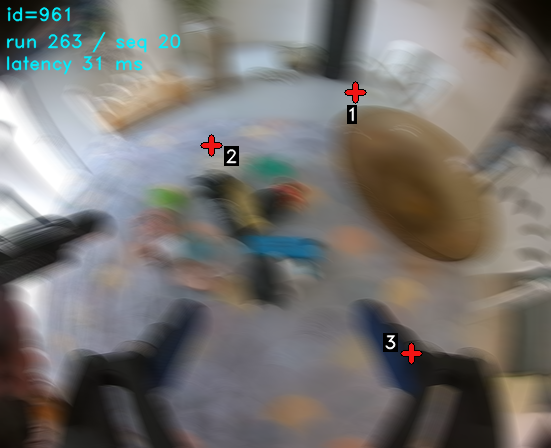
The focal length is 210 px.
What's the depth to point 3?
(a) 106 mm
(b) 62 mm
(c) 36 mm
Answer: b
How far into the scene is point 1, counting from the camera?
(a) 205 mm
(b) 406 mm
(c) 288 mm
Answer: b
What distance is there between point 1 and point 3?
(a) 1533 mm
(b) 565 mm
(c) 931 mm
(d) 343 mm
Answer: b
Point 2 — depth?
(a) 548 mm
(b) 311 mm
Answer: b
